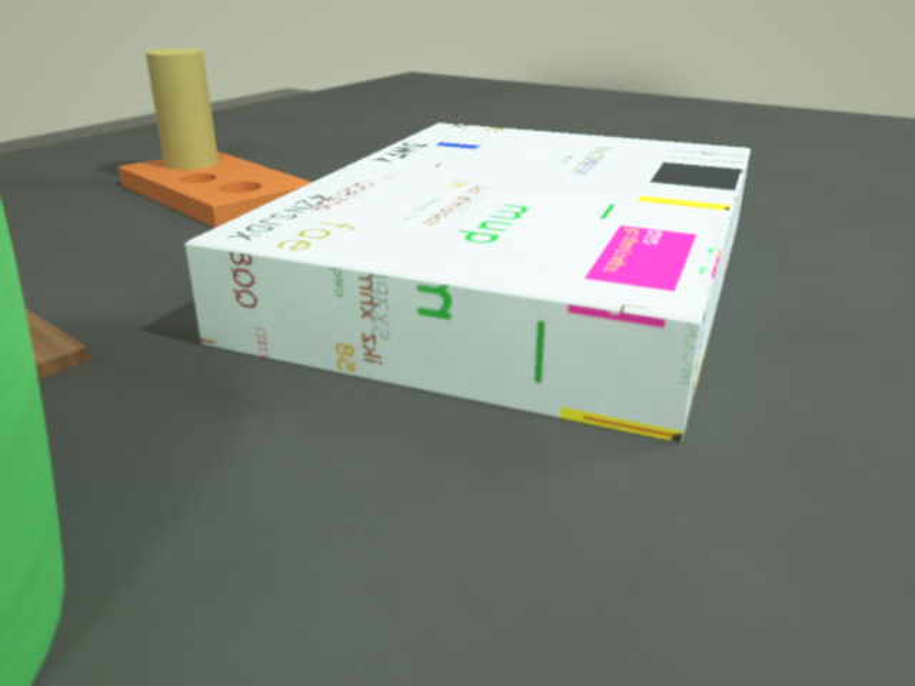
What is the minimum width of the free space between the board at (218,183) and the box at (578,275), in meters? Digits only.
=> 0.050
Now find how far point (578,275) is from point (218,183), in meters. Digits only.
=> 0.247
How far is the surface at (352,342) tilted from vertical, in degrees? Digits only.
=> 0
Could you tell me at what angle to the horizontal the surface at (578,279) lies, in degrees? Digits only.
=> 0
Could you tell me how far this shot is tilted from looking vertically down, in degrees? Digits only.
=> 63
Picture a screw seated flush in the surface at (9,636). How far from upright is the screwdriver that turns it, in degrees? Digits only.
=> 84
